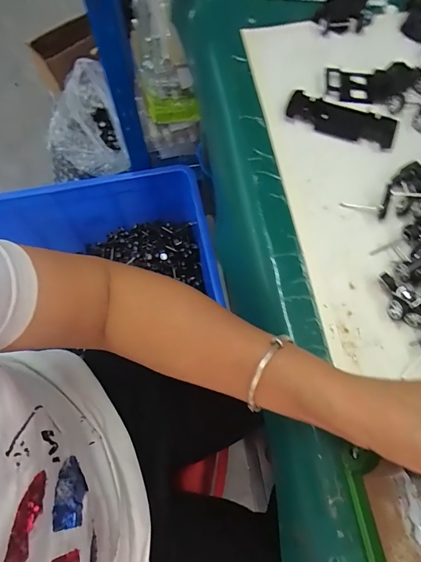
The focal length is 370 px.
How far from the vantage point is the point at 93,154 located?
1047 millimetres

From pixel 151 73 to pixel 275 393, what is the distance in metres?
0.735

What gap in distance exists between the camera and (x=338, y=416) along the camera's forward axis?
0.777 feet

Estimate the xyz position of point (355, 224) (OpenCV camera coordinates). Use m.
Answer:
(0.151, -0.058, 0.391)

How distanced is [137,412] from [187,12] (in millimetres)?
577

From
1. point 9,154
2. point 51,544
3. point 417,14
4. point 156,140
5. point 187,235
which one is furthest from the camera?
point 9,154

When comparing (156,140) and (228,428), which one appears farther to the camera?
(156,140)

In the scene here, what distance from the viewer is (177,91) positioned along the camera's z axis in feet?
2.679

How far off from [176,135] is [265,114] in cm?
54.6

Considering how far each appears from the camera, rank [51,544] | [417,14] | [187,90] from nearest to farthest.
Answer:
[51,544]
[417,14]
[187,90]

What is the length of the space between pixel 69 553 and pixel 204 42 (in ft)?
2.081

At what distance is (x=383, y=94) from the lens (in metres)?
0.445

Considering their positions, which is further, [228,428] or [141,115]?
[141,115]

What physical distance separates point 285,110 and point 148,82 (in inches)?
18.28

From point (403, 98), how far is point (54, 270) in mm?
421

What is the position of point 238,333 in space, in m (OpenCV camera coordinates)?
(0.021, 0.040, 0.277)

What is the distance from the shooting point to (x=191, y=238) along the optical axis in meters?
1.147

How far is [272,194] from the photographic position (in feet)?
1.326

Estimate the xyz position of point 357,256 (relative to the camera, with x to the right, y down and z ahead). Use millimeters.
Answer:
(147, -24, 375)

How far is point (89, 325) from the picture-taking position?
0.287 metres

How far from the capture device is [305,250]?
1.228 feet

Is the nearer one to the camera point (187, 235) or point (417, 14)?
point (417, 14)

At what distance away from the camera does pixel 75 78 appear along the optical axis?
3.666ft
